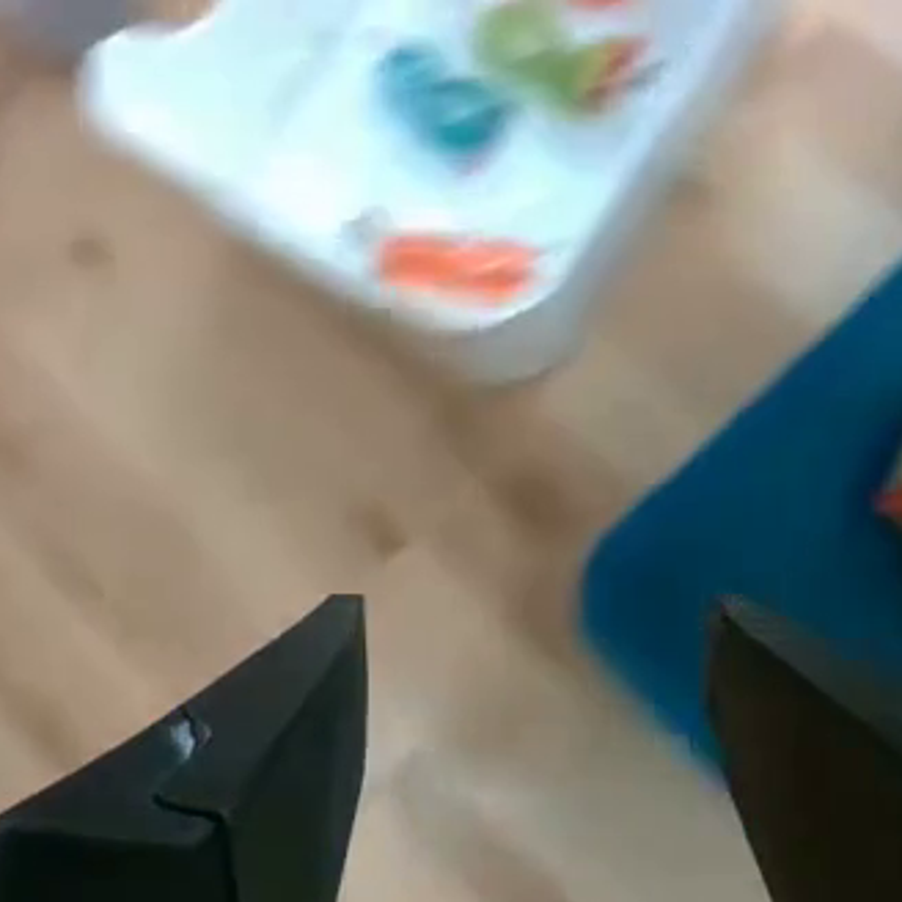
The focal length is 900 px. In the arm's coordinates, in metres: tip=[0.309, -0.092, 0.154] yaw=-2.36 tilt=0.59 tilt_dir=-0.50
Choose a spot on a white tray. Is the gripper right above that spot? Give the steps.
White tray: at (232, 97)
Where the gripper would land: (609, 660)
Offset right in the picture ≈ -0.112 m
Offset up in the picture ≈ 0.171 m
Picture right, in the arm's axes = (cos(yaw), sin(yaw)) = (cos(-2.36), sin(-2.36)) = (-0.710, -0.704)
Picture up, in the arm's axes = (-sin(yaw), cos(yaw)) = (0.704, -0.710)
Move = offset right · picture right + offset up · picture up = -0.112 · (-0.710, -0.704) + 0.171 · (0.704, -0.710) = (0.200, -0.043) m
Goal = tip + move = (0.309, -0.092) + (0.200, -0.043) = (0.509, -0.135) m
Length of the move = √(0.200² + (-0.043)²) = 0.205 m
Lined up (within 0.02 m)? 0.205 ≥ 0.02, so no
